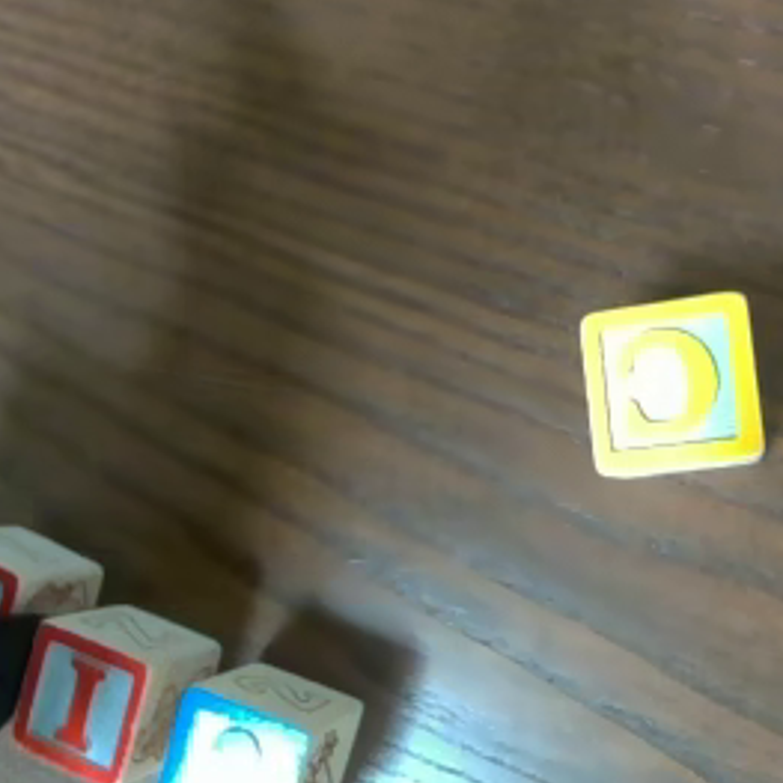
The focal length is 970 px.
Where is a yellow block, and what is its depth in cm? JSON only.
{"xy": [671, 388], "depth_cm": 17.2}
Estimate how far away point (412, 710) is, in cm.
21.8
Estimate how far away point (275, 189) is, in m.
0.227
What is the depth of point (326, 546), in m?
0.223
